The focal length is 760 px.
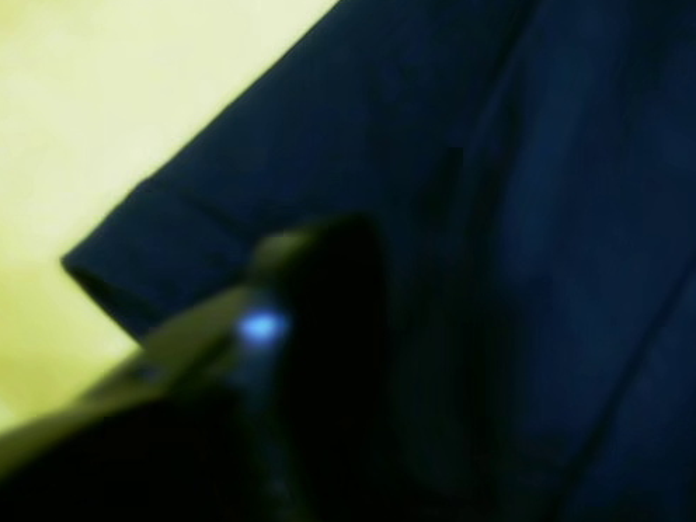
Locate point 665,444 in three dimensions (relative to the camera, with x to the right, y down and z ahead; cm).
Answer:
(8.3, 4.9, 18.9)

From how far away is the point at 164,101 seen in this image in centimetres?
17.4

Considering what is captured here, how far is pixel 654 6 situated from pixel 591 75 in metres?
0.027

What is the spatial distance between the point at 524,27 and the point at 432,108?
0.102 ft

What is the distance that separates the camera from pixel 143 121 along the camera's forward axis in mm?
173

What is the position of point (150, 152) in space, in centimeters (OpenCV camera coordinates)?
(-3.8, -2.2, 17.4)

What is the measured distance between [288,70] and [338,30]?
15 mm

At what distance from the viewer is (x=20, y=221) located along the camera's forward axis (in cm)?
16.9

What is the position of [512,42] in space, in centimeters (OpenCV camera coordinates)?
(4.0, -5.3, 18.5)

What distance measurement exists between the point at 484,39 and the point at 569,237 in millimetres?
52

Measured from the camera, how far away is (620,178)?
0.190 meters

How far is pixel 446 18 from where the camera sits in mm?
183

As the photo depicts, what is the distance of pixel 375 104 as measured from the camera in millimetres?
181

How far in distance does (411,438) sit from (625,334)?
6.1 centimetres

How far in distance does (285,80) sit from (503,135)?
1.99 inches

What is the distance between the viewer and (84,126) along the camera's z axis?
0.172 m

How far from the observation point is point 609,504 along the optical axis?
0.608 ft

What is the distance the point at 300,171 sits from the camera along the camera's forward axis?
0.179 meters
